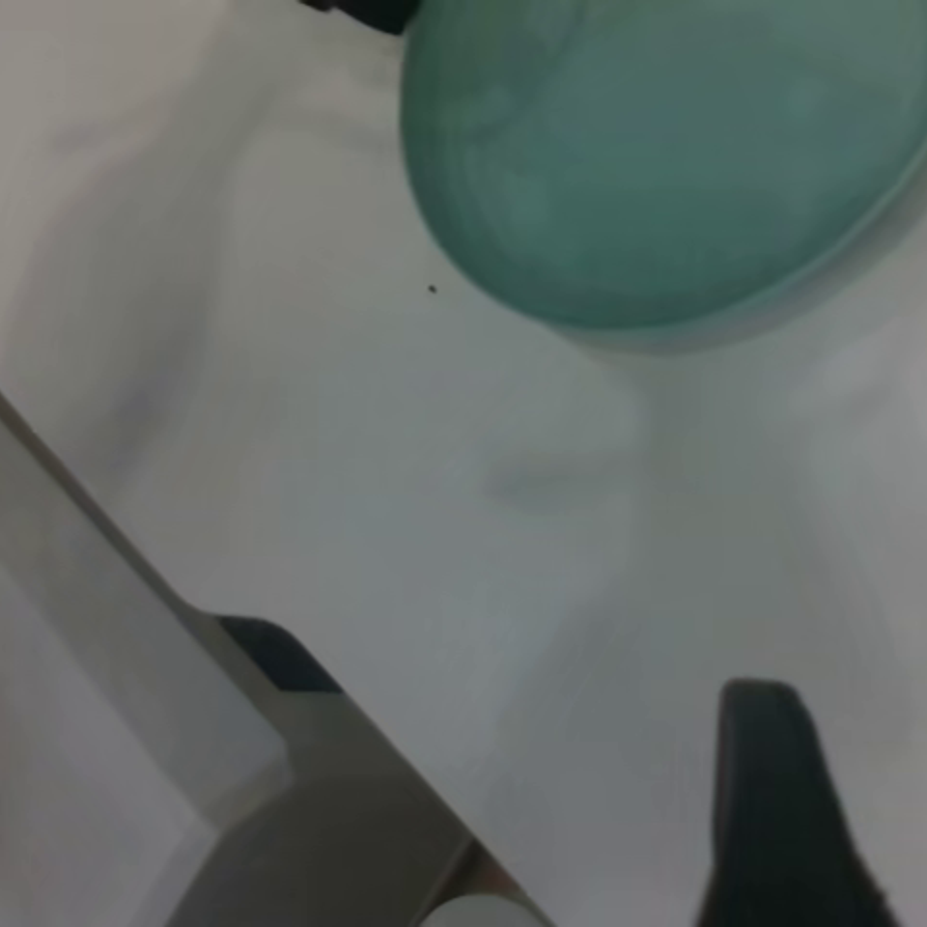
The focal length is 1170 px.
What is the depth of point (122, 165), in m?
0.54
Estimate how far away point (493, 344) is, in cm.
41.2
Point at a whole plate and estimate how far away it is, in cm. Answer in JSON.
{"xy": [692, 155], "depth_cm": 38.1}
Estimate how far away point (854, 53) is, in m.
0.36
